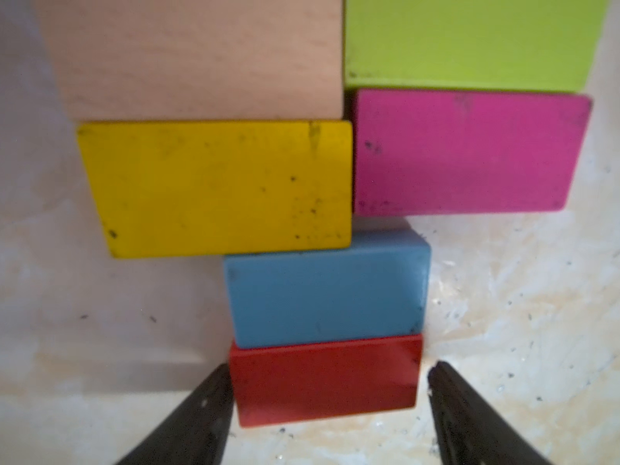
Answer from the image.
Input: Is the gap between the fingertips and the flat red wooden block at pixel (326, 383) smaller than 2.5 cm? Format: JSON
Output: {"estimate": true}
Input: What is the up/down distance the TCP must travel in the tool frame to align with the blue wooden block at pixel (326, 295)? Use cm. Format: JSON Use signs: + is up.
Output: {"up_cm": 3.8}
